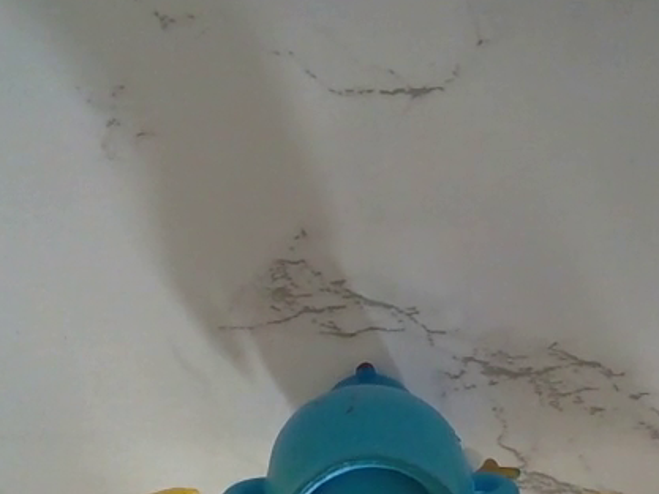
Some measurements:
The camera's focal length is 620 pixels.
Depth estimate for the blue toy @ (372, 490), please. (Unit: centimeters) It's roughly 7.3 centimeters from the lens.
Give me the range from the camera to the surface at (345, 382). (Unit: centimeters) 11.2 centimeters, roughly.
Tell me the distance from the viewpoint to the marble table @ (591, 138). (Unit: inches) Around 4.1 inches.
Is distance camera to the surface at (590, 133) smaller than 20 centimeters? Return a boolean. True
